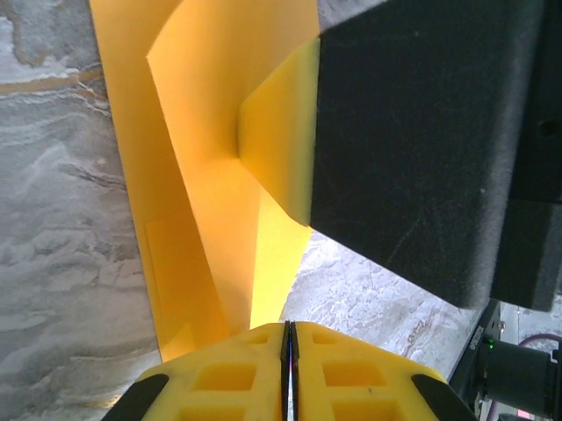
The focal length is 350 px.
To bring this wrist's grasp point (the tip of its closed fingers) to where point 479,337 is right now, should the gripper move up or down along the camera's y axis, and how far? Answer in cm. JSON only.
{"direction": "down", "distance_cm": 10.5}

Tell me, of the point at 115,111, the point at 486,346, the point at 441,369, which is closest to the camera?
the point at 115,111

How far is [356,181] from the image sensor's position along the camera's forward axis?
62 mm

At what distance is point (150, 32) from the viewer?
9.0 centimetres

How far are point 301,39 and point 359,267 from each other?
0.369ft

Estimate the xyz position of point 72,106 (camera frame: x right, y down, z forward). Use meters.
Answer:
(-0.049, -0.024, 0.078)

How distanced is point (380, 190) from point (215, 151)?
0.187 feet

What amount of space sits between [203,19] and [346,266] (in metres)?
0.122

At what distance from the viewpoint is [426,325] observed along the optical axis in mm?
261

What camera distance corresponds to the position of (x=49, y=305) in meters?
0.076

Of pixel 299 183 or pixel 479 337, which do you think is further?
pixel 479 337

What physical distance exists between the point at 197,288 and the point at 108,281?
1.06 inches

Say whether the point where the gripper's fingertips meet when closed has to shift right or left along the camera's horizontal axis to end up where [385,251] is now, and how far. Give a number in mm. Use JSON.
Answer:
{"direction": "right", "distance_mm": 17}

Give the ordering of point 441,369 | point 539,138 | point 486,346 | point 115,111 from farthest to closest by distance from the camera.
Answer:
point 486,346
point 441,369
point 115,111
point 539,138

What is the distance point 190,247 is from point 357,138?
0.064m

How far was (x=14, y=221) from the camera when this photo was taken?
2.79 inches

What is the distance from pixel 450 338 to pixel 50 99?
34.5 centimetres

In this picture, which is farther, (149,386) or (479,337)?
(479,337)

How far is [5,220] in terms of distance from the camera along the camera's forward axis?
0.070m

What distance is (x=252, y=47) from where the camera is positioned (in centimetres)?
11.4

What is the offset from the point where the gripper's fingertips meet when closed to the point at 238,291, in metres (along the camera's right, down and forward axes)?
(-0.017, -0.008, 0.020)

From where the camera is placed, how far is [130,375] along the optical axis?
3.57 inches

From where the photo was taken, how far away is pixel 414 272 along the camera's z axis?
0.062 meters

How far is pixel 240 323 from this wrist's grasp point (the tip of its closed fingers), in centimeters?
2.9

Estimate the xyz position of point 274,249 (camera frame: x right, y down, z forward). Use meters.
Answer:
(-0.004, 0.014, 0.126)

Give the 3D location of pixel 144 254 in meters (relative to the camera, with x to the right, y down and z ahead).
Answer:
(-0.038, 0.012, 0.092)
